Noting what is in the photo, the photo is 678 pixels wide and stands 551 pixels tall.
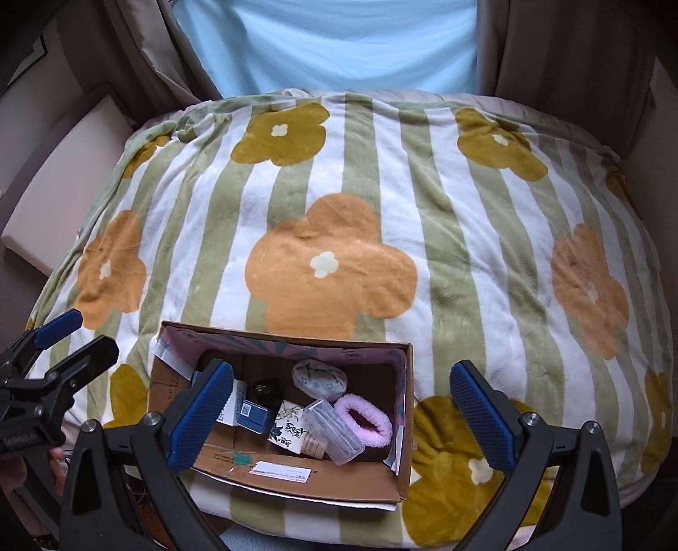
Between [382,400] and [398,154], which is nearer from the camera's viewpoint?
[382,400]

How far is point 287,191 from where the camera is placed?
0.47 meters

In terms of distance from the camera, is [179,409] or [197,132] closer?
[179,409]

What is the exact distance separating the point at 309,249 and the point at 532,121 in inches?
31.32

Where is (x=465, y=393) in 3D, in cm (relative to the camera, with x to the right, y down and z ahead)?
(5.3, 4.4, 9.5)

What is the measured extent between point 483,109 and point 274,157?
2.085 feet

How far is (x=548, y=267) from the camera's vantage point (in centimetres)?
35.1

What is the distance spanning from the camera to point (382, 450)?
0.29 m

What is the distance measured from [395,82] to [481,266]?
88.0 centimetres

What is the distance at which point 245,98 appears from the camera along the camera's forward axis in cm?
62.3

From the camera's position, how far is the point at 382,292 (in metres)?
0.37

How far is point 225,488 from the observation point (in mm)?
249

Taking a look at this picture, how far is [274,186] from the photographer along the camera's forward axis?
0.48m

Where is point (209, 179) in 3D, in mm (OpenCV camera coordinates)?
(-292, -248, 496)

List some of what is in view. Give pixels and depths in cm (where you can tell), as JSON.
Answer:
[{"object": "soft printed pouch", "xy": [319, 379], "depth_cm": 29.0}, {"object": "pale blue curtain", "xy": [331, 43]}, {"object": "cardboard box", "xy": [297, 477], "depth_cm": 22.9}, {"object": "fluffy pink scrunchie", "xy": [365, 422], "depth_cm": 28.2}, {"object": "clear plastic case", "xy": [335, 435]}, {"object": "small blue box", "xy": [253, 418], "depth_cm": 29.4}]

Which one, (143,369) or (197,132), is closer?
(143,369)

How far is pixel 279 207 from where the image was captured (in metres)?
0.47

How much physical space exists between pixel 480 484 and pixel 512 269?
0.33 meters
